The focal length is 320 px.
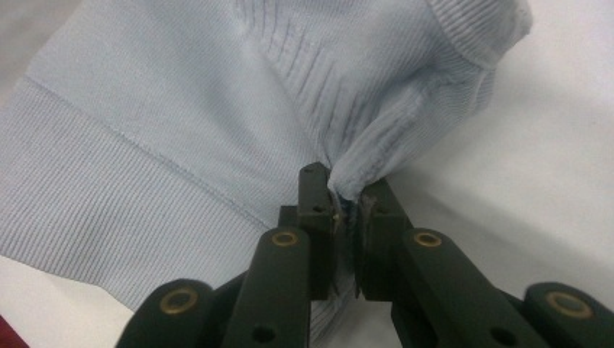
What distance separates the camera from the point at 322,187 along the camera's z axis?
0.287ft

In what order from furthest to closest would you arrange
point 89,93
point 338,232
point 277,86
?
point 89,93, point 277,86, point 338,232

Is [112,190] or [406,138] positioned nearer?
[406,138]

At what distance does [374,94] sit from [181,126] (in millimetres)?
82

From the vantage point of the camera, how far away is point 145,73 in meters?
0.143

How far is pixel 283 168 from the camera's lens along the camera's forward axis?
116 mm

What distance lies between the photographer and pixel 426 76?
9.2cm

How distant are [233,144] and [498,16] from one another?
3.74 inches

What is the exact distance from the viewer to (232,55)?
139mm

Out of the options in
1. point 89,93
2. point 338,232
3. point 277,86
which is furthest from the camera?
point 89,93

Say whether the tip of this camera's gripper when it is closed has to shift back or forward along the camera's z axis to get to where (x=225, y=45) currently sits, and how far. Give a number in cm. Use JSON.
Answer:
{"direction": "forward", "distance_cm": 2.9}

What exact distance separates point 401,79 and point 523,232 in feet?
0.272

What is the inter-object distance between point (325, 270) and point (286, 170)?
1.85 inches

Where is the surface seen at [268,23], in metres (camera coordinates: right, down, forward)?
(-0.016, -0.063, 0.132)

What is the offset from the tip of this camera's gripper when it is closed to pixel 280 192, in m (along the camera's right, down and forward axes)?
(-0.018, 0.000, 0.002)

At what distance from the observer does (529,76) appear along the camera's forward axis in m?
0.135

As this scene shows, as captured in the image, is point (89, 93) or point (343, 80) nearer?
point (343, 80)

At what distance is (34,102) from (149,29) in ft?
0.209

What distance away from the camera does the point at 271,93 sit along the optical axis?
0.408 feet

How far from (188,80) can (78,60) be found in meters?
0.060

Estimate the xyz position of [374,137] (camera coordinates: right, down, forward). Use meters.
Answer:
(0.019, -0.010, 0.089)

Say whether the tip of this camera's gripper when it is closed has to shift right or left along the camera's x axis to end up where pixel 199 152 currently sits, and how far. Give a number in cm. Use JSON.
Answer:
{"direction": "left", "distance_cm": 5.2}

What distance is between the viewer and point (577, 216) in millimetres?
121

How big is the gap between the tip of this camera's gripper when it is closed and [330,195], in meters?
0.026

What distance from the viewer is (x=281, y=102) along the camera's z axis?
0.121 m

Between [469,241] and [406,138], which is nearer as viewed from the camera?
[406,138]

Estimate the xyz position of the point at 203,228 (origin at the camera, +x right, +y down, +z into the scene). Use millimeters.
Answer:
(-38, 20, 117)
